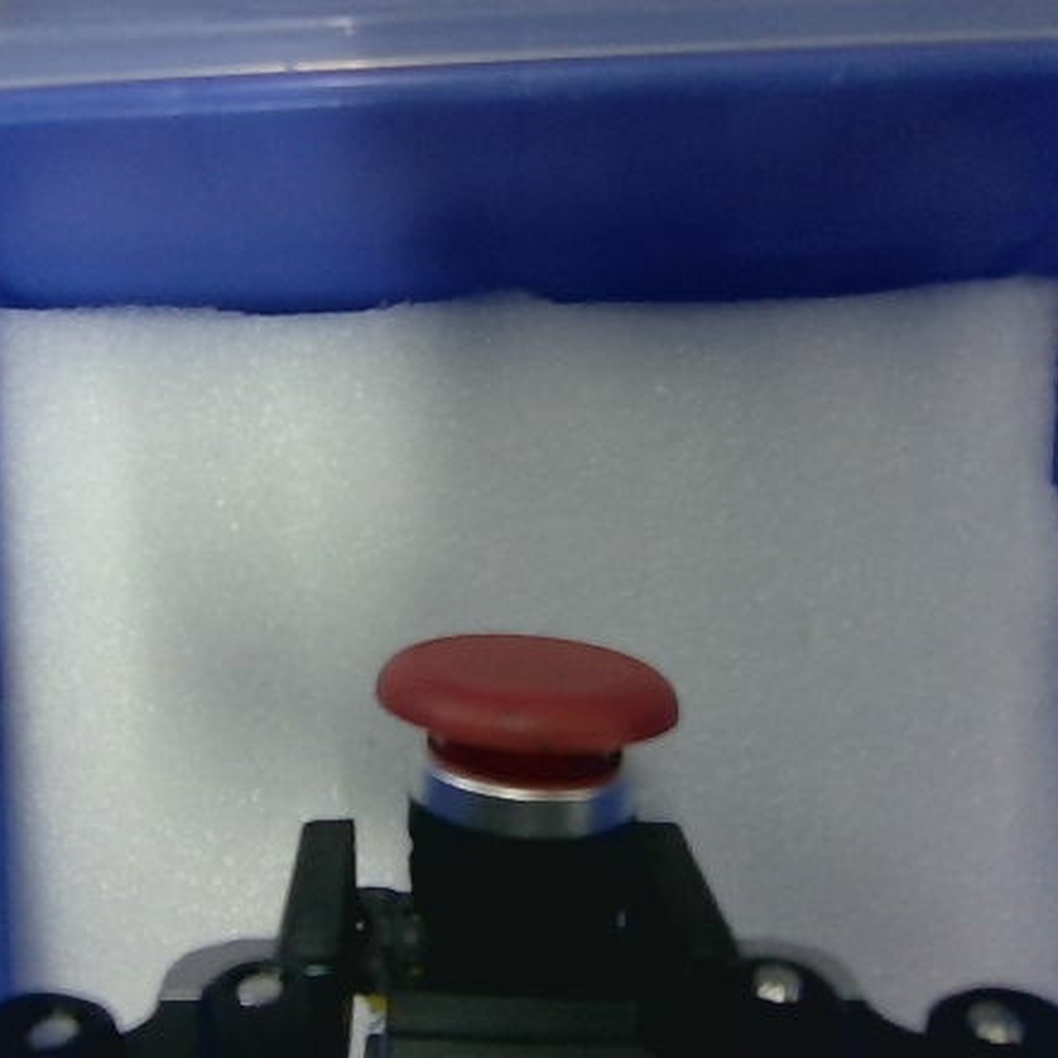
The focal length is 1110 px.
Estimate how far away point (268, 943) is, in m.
0.119
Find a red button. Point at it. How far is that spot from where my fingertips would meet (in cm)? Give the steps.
Where the fingertips would meet: pixel (506, 885), depth ≈ 16.0 cm
Red button: pixel (544, 698), depth ≈ 12.6 cm
Forward = object depth − fingertip depth = 12.6 − 16.0 = -3.4 cm
Right of the fingertips ≈ 0.2 cm
Down from the fingertips ≈ -3.3 cm
Straight-line distance = √(forward² + right² + down²) = √((-3.4)² + 0.2² + (-3.3)²) = 4.7 cm
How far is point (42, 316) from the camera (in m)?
0.181
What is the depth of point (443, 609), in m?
0.181
